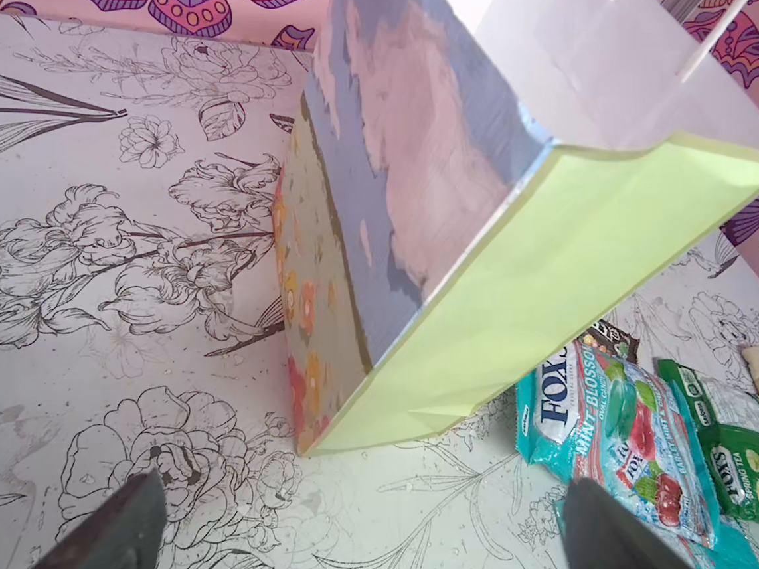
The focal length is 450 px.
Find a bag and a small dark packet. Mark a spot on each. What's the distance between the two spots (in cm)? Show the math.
Bag: pixel (512, 122), depth ≈ 11.4 cm
Small dark packet: pixel (609, 338), depth ≈ 42.9 cm
Difference across the image ≈ 22.7 cm
Depth difference = 42.9 − 11.4 = 31.5 cm
Straight-line distance = √(difference across the image² + depth difference²) = √(22.7² + 31.5²) = 38.8 cm
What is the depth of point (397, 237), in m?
0.169
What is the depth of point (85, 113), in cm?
41.0
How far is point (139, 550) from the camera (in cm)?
8.6
